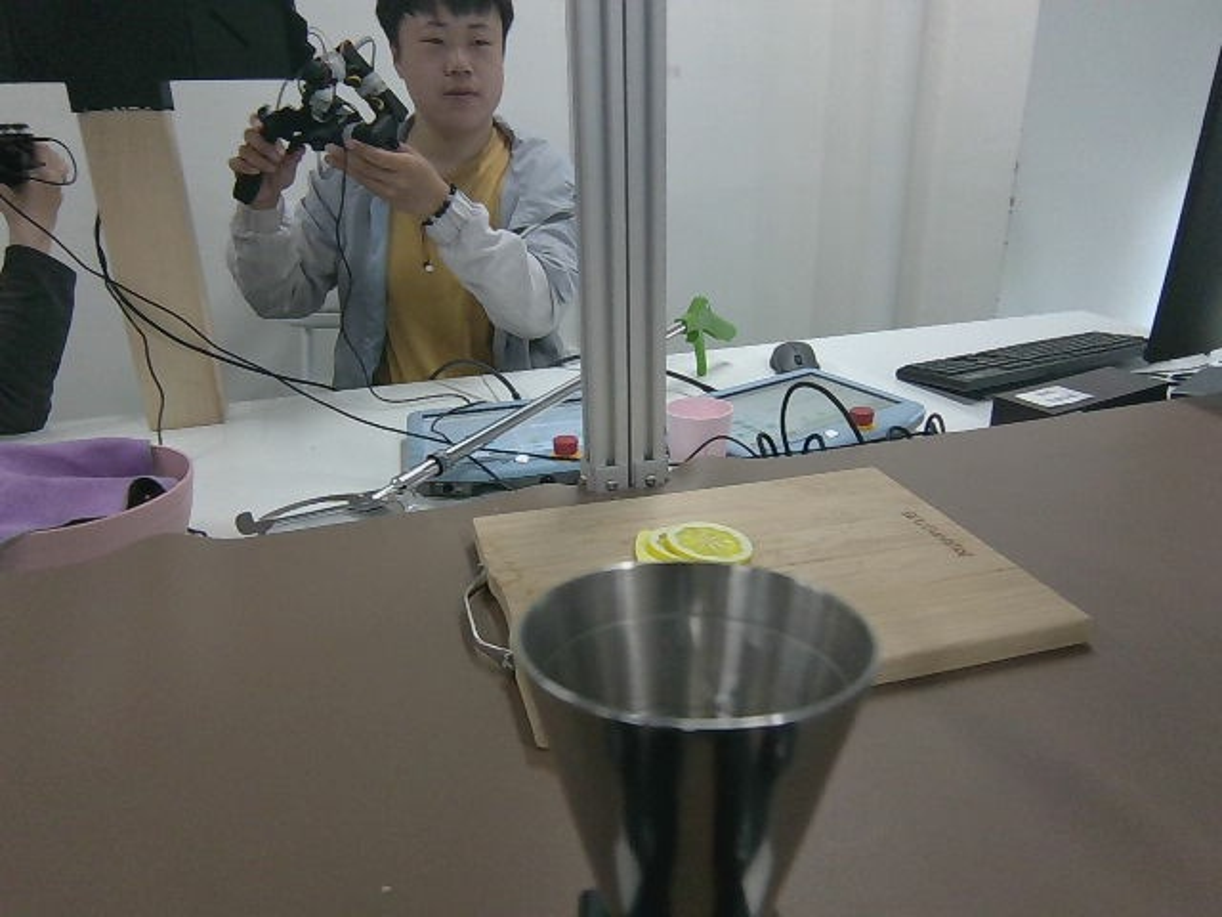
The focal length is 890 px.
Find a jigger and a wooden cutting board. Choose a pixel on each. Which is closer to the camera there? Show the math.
Jigger: at (697, 692), depth ≈ 17.1 cm
Wooden cutting board: at (944, 602), depth ≈ 53.0 cm
Comparison: 17.1 < 53.0
Closer: jigger
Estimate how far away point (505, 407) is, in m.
1.151
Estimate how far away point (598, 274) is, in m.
0.650
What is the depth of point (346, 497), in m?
0.878
